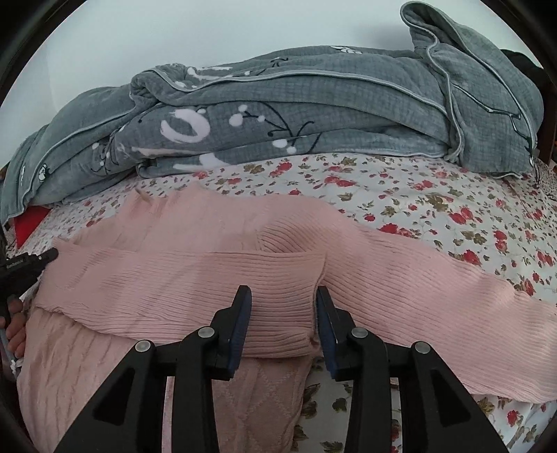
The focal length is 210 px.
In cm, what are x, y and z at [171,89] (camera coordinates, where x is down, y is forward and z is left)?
(-28.6, 30.0, 21.4)

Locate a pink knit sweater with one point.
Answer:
(195,279)

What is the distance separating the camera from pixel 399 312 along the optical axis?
0.11m

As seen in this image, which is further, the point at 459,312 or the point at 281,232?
the point at 281,232

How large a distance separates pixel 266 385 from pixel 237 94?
360 mm

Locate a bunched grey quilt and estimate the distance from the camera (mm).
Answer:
(313, 115), 282 mm

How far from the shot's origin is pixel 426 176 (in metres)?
0.24

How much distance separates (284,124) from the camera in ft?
0.96

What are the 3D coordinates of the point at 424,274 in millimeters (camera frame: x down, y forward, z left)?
(27, 128, -102)

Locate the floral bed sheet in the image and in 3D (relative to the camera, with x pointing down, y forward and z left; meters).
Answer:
(435,195), at (-0.050, 0.209, -0.185)

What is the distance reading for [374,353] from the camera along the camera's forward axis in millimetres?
64

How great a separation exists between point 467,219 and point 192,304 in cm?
27.8

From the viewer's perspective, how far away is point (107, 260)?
181 millimetres

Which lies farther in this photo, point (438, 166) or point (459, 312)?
point (438, 166)

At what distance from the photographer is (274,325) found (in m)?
0.11

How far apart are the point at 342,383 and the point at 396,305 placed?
0.193 feet

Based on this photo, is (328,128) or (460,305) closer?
(460,305)

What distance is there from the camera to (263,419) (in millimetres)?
77

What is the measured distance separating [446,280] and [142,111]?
0.55 meters

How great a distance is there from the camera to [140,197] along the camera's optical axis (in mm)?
261
